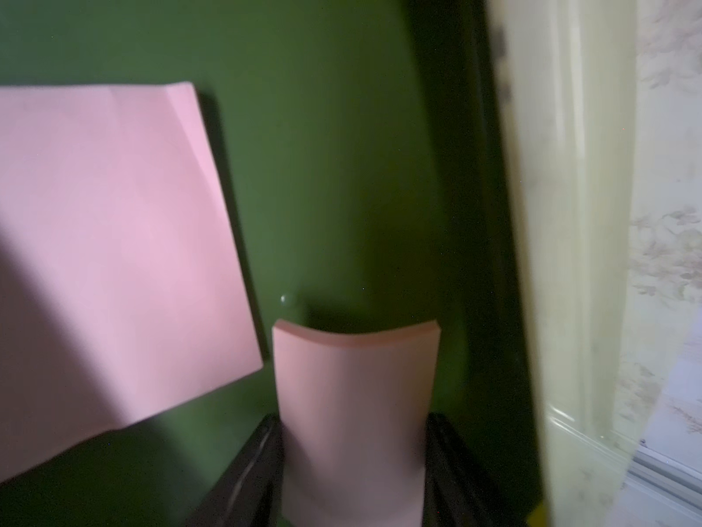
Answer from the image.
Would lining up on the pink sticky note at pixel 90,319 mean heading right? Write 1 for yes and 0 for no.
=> 0
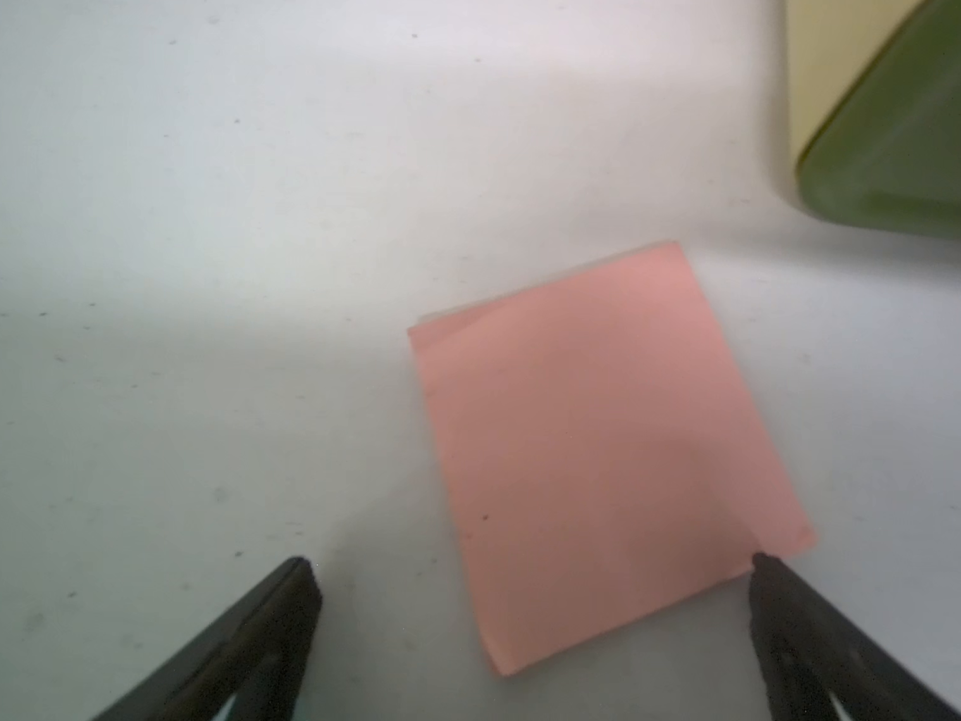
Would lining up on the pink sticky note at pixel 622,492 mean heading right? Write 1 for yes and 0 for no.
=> 1
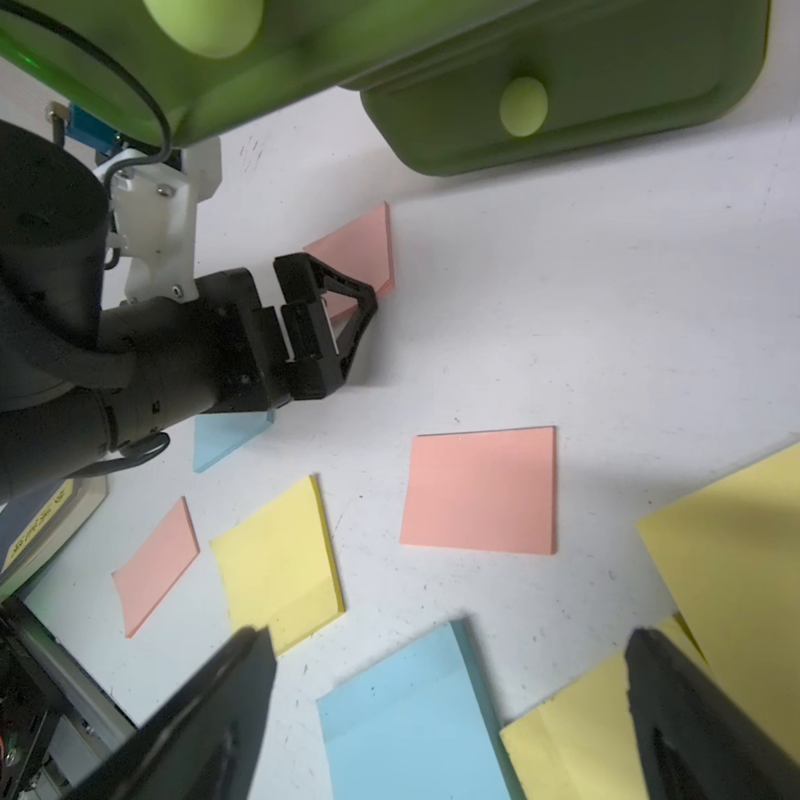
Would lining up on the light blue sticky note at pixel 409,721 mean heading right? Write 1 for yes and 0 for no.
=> 0
